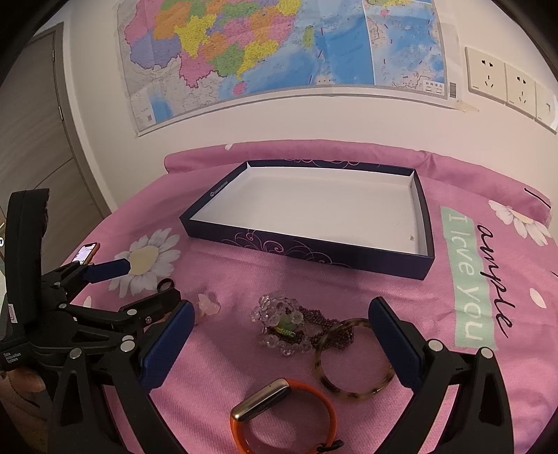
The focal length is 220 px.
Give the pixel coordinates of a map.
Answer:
(279,52)

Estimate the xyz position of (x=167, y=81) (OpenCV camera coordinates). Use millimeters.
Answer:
(-315, -448, 412)

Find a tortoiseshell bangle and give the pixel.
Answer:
[352, 359]

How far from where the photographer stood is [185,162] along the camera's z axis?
54.5cm

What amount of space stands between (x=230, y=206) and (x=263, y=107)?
0.246m

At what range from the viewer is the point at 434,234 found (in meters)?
0.208

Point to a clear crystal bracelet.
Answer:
(279, 325)

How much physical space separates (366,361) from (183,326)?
12.5 centimetres

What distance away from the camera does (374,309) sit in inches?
3.92

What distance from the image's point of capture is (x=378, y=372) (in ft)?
0.395

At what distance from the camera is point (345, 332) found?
0.143 meters

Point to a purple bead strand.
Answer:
[328,329]

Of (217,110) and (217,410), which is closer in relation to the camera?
(217,410)

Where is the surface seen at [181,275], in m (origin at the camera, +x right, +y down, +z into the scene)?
(-0.115, 0.039, 0.228)

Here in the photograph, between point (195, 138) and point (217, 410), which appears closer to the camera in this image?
point (217, 410)

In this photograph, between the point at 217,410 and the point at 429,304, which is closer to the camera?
the point at 217,410

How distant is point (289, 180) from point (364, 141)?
16.7cm

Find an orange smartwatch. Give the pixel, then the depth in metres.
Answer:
[279,415], 0.110 metres

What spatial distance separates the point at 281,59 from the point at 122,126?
0.741 metres

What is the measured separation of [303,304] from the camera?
178 mm

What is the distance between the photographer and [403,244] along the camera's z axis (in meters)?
0.207

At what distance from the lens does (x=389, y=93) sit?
26.7cm
